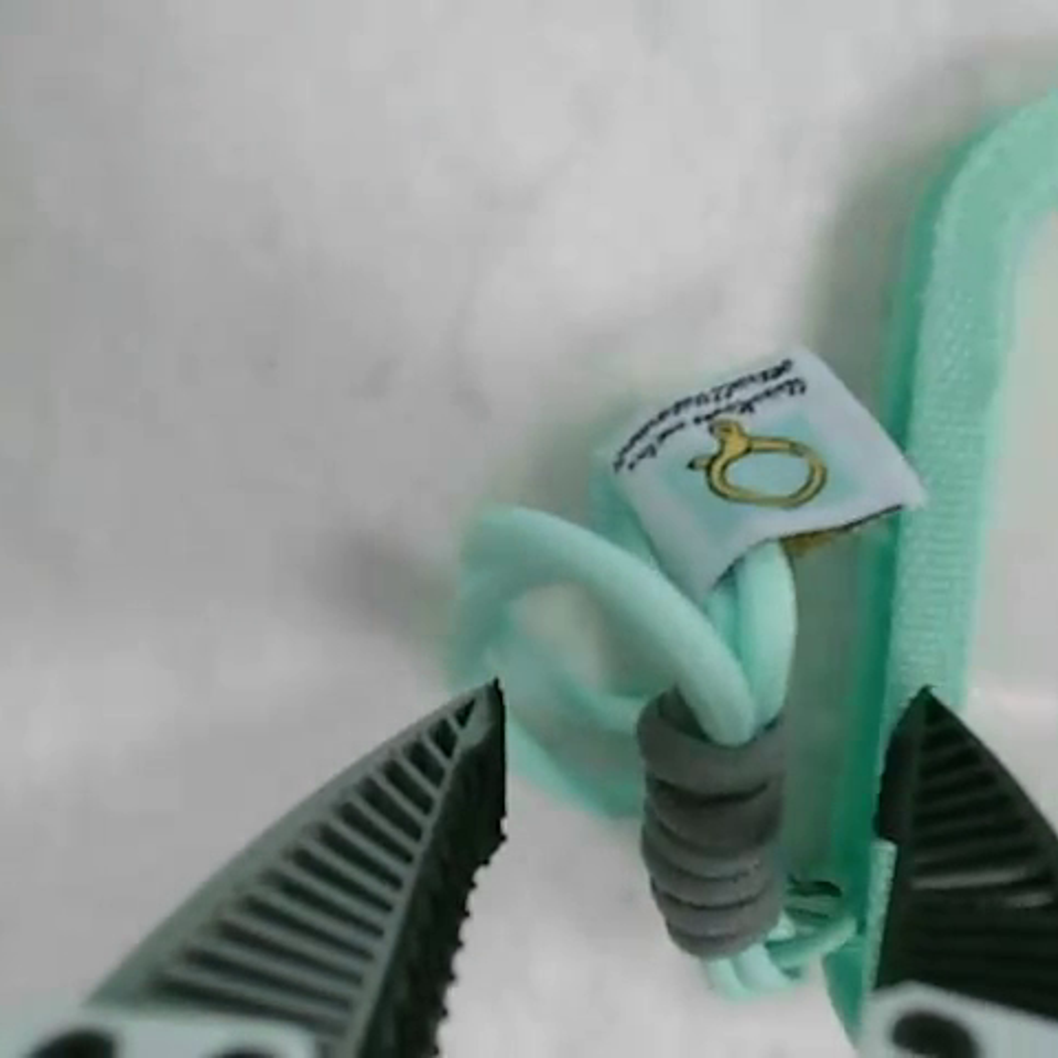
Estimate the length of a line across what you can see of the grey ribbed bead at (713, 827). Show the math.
Actual size: about 1.4 cm
Edges: (642, 827), (781, 827)
Size in the image = 781 - 642 = 139 px
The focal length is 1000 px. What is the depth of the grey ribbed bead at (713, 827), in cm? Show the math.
Depth = focal length * actual size / size in the image = 1000 * 1.4 / 139 = 10.1 cm
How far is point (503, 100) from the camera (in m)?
0.110
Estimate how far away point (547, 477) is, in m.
0.123
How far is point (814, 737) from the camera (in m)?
0.134
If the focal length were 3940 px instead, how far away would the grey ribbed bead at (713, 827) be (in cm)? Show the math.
Depth = focal length * actual size / size in the image = 3940 * 1.4 / 139 = 39.7 cm
